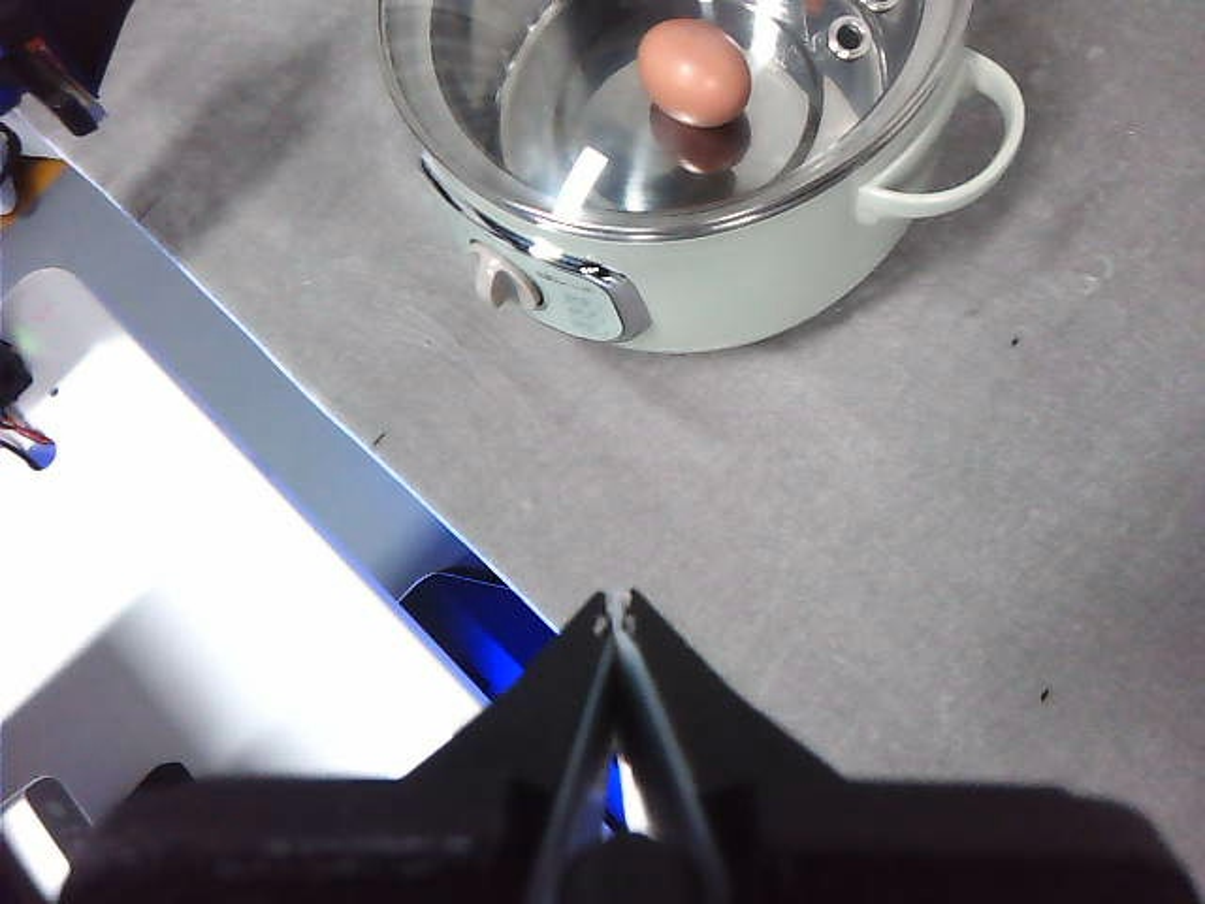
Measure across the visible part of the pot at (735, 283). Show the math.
Actual span: about 22.6 cm
Opposite edges: (428, 177), (1000, 177)
Span in the image = 1000 - 428 = 572 px
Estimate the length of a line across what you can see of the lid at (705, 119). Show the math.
Actual span: about 20.0 cm
Opposite edges: (405, 119), (908, 119)
Span in the image = 908 - 405 = 503 px
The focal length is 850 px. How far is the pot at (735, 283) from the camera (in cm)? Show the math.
Distance from the camera = focal length * actual span / span in the image = 850 * 22.6 / 572 = 33.6 cm
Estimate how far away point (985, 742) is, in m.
0.38
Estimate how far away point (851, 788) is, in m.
0.06
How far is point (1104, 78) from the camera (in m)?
0.45
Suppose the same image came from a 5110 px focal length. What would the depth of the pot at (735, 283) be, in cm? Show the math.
Distance from the camera = focal length * actual span / span in the image = 5110 * 22.6 / 572 = 201.9 cm
